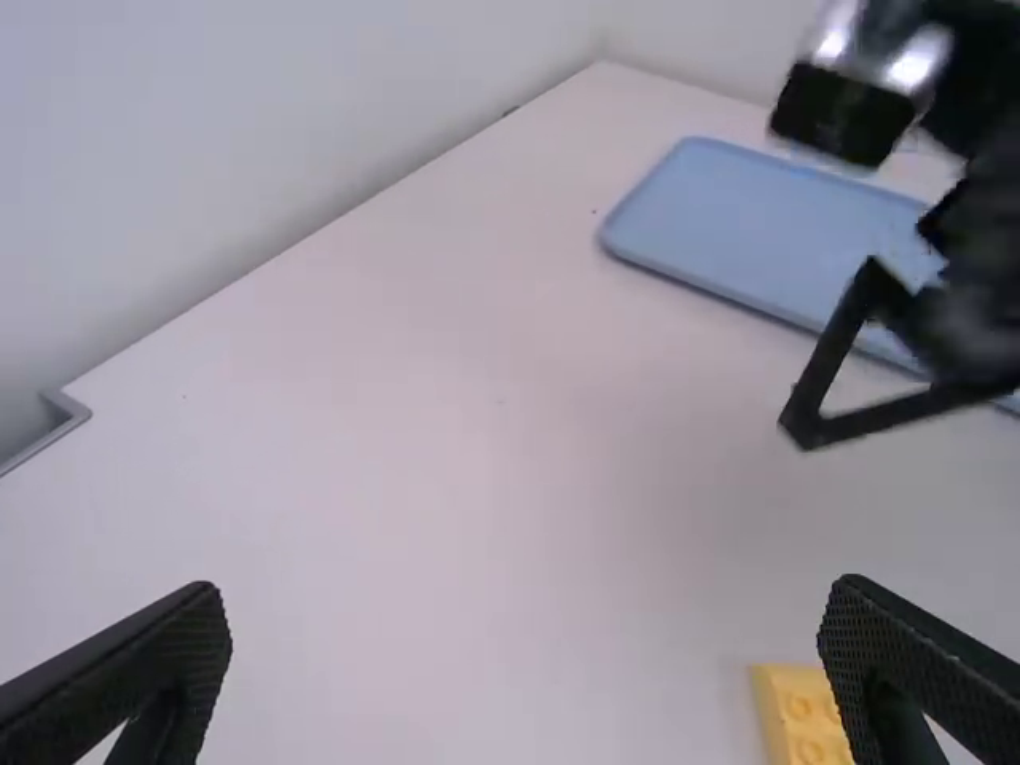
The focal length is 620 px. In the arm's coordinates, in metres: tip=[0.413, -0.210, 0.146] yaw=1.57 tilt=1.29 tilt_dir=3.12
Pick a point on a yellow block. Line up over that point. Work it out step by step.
Yellow block: at (799, 713)
Where the gripper would land: below the picture
Error right in the picture ≈ 0.121 m
Error up in the picture ≈ 0.049 m
Picture right, in the arm's axes = (cos(yaw), sin(yaw)) = (cos(1.57), sin(1.57)) = (0.001, 1.000)
Picture up, in the arm's axes = (-sin(yaw), cos(yaw)) = (-1.000, 0.001)
Move = error right * picture right + error up * picture up = 0.121 * (0.001, 1.000) + 0.049 * (-1.000, 0.001) = (-0.049, 0.121) m
New position = tip + move = (0.413, -0.210) + (-0.049, 0.121) = (0.364, -0.089) m
Length of the move = sqrt((-0.049)^2 + 0.121^2) = 0.131 m
Already lined up (within 0.02 m)? 0.131 >= 0.02, so no
